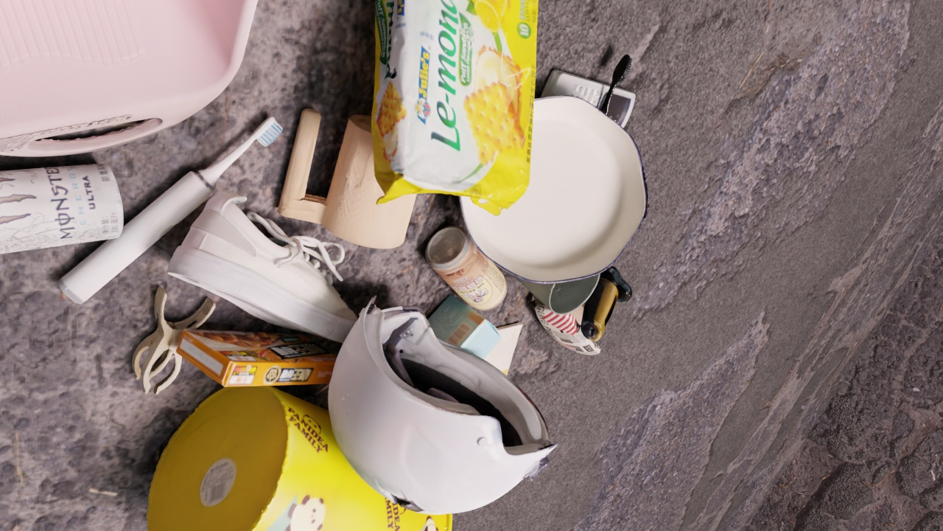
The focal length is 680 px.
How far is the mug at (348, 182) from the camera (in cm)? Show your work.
Opposite edges: (287, 167), (415, 199)
Real span parallel to the image plane: about 12.4 cm
Span in pixels = sqrt((415 - 287)^2 + (199 - 167)^2) = 132 px
Distance = focal length * real span / span in pixels = 680 * 12.4 / 132 = 63.9 cm
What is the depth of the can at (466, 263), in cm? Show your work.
Opposite edges: (434, 233), (500, 304)
Real span parallel to the image plane: about 11.6 cm
Span in pixels = sqrt((500 - 434)^2 + (304 - 233)^2) = 97 px
Distance = focal length * real span / span in pixels = 680 * 11.6 / 97 = 81.3 cm
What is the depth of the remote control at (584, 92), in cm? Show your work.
Opposite edges: (547, 79), (631, 111)
Real span parallel to the image plane: about 10.9 cm
Span in pixels = sqrt((631 - 547)^2 + (111 - 79)^2) = 90 px
Distance = focal length * real span / span in pixels = 680 * 10.9 / 90 = 82.4 cm
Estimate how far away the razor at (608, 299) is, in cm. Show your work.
Opposite edges: (622, 276), (581, 331)
Real span parallel to the image plane: about 9.8 cm
Span in pixels = sqrt((622 - 581)^2 + (331 - 276)^2) = 69 px
Distance = focal length * real span / span in pixels = 680 * 9.8 / 69 = 96.6 cm
